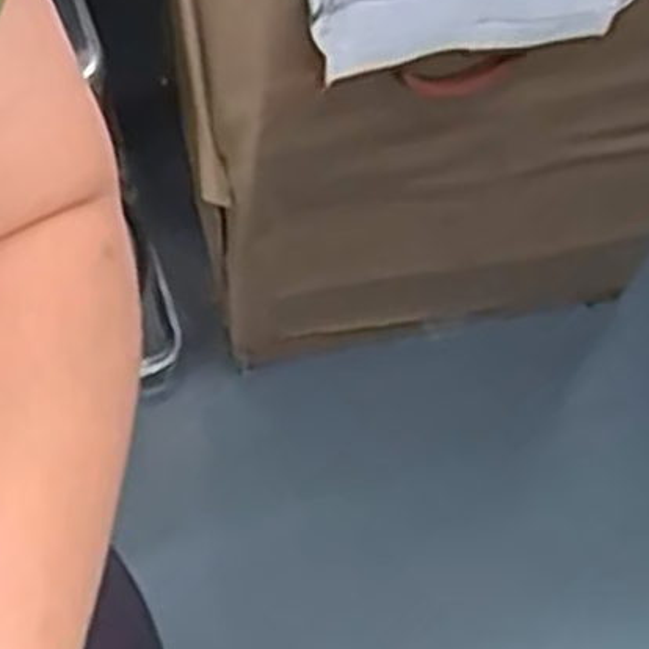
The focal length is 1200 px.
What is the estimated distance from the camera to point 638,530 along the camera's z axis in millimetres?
1450

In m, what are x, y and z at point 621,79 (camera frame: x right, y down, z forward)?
(0.240, -0.199, 0.954)

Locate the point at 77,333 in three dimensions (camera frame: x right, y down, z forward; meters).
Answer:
(-0.060, 0.002, 0.291)

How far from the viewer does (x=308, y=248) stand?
110.1 centimetres

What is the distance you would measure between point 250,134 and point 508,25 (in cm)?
21.0

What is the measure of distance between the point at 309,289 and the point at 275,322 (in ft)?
0.20

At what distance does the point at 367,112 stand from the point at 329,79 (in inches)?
3.77

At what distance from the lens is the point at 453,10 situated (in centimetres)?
80.2

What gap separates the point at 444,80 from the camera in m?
0.85

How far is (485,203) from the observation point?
1108 millimetres

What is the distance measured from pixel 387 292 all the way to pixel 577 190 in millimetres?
226

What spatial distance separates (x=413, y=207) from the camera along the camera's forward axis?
43.03 inches

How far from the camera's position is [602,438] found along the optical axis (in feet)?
4.98

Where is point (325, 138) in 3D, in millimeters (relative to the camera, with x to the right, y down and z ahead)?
(1, -146, 928)

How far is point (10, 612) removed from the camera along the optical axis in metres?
0.24

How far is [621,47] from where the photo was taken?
2.953 ft
